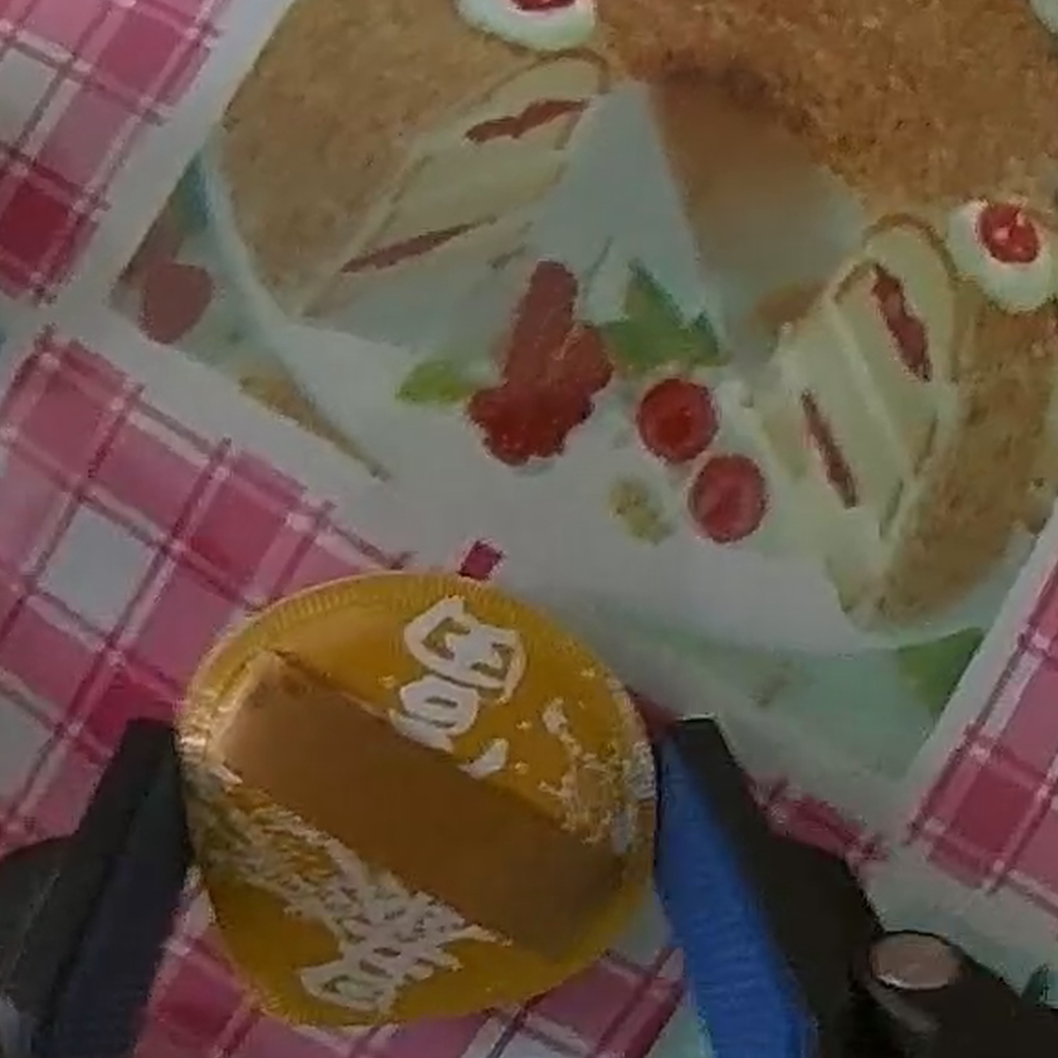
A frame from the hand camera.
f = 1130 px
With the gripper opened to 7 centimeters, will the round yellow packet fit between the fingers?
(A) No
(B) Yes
(B)
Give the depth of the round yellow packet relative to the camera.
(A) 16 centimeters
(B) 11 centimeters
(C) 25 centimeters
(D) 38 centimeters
(B)
